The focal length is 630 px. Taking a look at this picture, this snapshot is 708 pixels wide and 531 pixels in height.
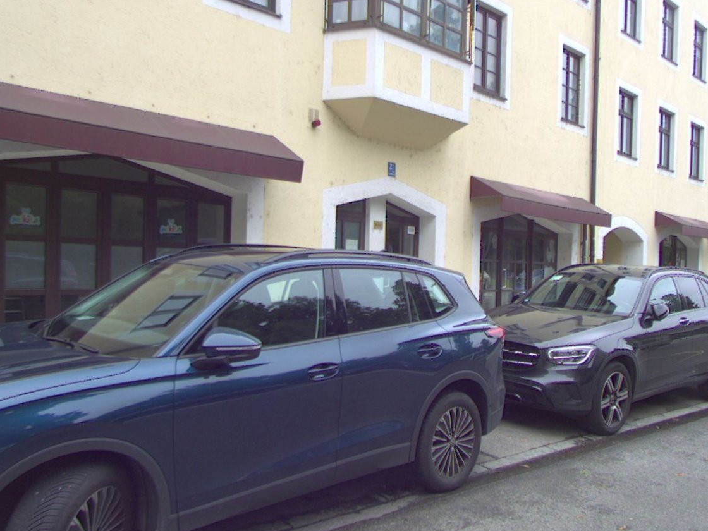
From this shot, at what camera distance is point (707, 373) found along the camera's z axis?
25.1 feet

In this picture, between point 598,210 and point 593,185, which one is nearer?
point 598,210

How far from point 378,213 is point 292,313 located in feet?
25.0

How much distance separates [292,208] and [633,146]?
43.0ft

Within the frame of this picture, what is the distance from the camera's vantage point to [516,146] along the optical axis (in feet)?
47.4

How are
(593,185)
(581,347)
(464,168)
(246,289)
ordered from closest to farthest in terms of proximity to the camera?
(246,289), (581,347), (464,168), (593,185)

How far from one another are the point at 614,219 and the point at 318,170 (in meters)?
10.8

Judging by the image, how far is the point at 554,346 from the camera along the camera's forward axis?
6.04m

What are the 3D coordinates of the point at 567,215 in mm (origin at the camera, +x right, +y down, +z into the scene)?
(4867, -1095, 14499)

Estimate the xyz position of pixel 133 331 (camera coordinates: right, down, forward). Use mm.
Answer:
(-1567, 450, 4406)

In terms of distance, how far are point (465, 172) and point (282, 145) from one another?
5.01 metres

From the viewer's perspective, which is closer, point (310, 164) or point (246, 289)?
point (246, 289)

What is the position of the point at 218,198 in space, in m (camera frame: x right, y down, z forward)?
(-2.06, -0.98, 9.48)

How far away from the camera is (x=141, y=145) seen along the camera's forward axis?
24.4 ft

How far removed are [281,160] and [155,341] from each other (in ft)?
19.7

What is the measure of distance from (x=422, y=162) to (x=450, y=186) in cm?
94

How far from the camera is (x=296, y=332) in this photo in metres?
4.17

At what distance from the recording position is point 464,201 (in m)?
13.1

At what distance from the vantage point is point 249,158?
334 inches

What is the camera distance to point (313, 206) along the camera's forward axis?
1033 cm

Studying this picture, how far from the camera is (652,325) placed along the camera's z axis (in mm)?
6777

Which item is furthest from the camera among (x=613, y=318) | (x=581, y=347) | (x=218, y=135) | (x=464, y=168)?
(x=464, y=168)

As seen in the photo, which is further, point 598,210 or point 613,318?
point 598,210
